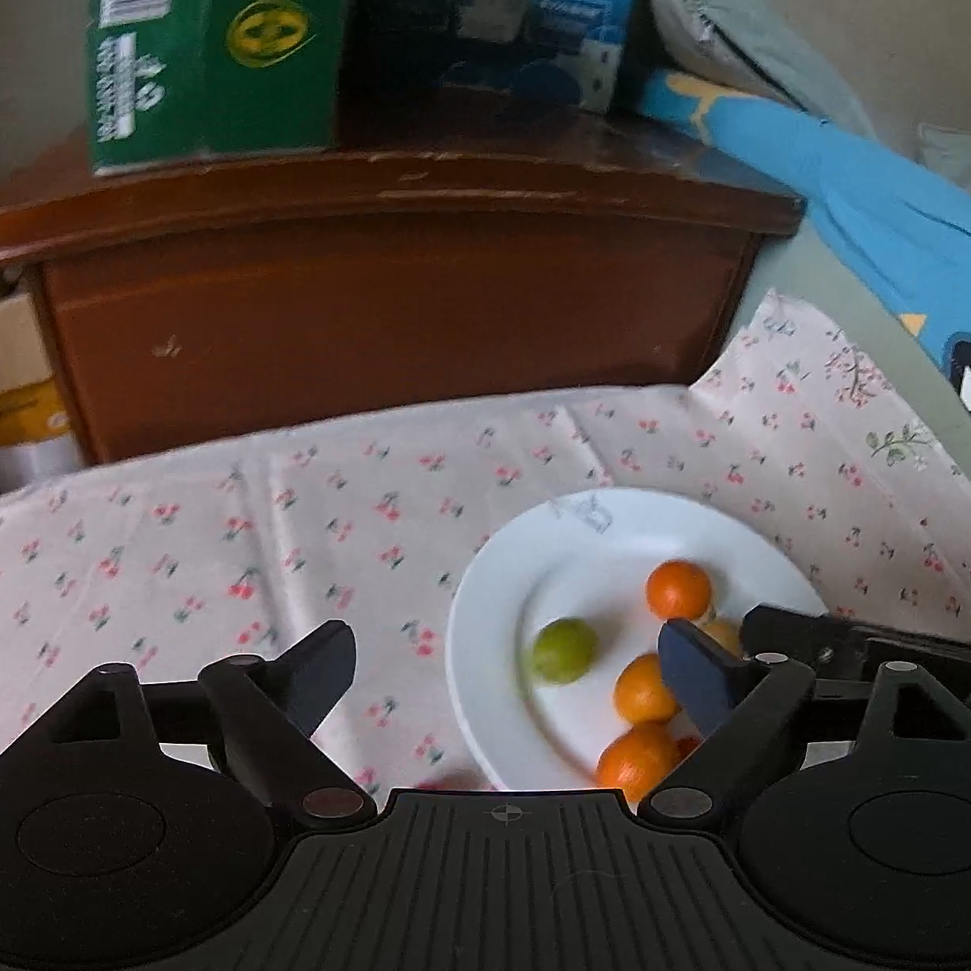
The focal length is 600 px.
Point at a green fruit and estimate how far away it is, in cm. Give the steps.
Location: (563, 652)
Edge pixels: (532, 650), (595, 650)
Apparent size = 595 - 532 = 63 px
Real size ≈ 2.7 cm
Depth = focal length × real size / apparent size = 600 × 2.7 / 63 = 25.7 cm
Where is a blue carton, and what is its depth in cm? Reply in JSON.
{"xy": [528, 15], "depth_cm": 38.0}
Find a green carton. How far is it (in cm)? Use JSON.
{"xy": [213, 37], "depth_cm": 16.7}
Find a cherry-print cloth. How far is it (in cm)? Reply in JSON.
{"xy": [173, 562], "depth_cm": 26.2}
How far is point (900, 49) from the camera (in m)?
0.617
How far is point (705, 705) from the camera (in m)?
0.112
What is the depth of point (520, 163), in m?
0.259
